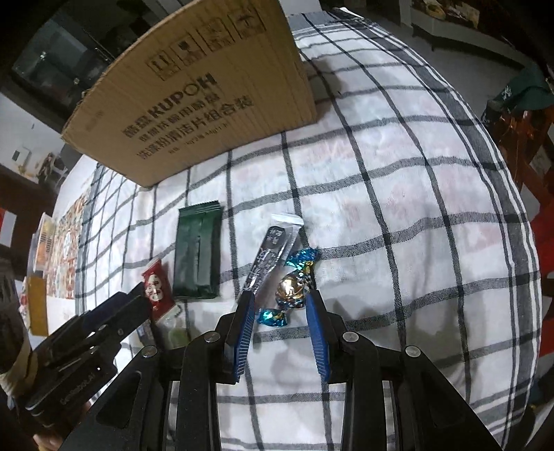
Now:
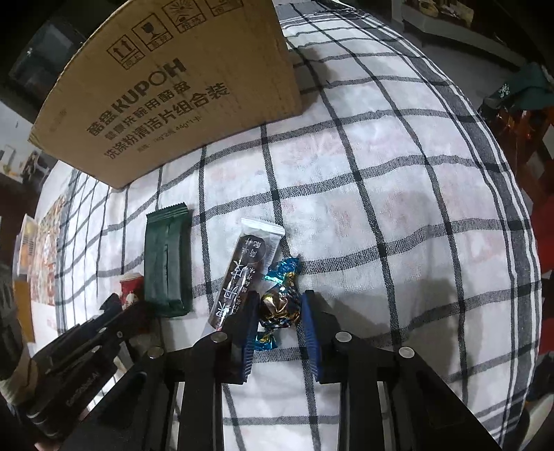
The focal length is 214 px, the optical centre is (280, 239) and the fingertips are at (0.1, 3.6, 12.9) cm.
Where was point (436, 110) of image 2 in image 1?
[437, 116]
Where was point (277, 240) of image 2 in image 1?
[297, 230]
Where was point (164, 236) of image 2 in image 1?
[197, 229]
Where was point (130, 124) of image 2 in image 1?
[164, 129]
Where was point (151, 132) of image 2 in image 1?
[183, 136]
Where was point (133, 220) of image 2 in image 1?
[162, 215]
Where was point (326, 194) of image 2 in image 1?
[339, 192]
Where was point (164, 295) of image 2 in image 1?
[193, 280]
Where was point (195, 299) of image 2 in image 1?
[222, 284]
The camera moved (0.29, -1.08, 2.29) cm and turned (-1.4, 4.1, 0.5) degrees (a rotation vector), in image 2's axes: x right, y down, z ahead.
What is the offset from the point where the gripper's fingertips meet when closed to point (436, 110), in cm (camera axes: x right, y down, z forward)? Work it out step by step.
Same point in image 1: (437, 116)
Lens distortion: noticeable, but triangulation still works here
Corrected for the turn = (437, 116) rotated by (1.4, -4.1, -0.5) degrees = (416, 114)
Disparity in x = 416 - 436 = -20 px
Pixels from centre = 416 - 280 = 136 px
Depth = (focal length * move right - pixels from centre * move ahead) / disparity = (214 * 0.29 - 136 * 2.29) / (-20) = (62.06 - 311.44) / (-20) = -249.38 / (-20) = 12.5 cm
Right of the camera: about 13.9 cm
Down from the camera: about -11.4 cm
Offset = (right, down, depth) - fingertips = (13.9, -11.4, 12.5) - (0.1, 3.6, 12.9) = (13.8, -15.0, -0.4) cm
Between the fingers? no
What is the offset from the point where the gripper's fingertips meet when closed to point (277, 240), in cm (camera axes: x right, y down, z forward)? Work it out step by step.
Same point in image 1: (297, 230)
Lens distortion: small
Corrected for the turn = (297, 230) rotated by (1.4, -4.1, -0.5) degrees = (282, 225)
Disparity in y = 225 - 240 = -15 px
Pixels from centre = 225 - 239 = -14 px
Depth = (focal length * move down - pixels from centre * move ahead) / disparity = (214 * (-1.08) - (-14) * 2.29) / (-15) = (-231.12 - (-32.06)) / (-15) = -199.06 / (-15) = 13.3 cm
Right of the camera = (x - centre x) * depth / focal length = (277 - 280) * 13.3 / 214 = -0.2 cm
Down from the camera = (y - centre y) * depth / focal length = (240 - 239) * 13.3 / 214 = 0.1 cm
Offset = (right, down, depth) - fingertips = (-0.2, 0.1, 13.3) - (0.1, 3.6, 12.9) = (-0.3, -3.5, 0.4) cm
Between the fingers? no
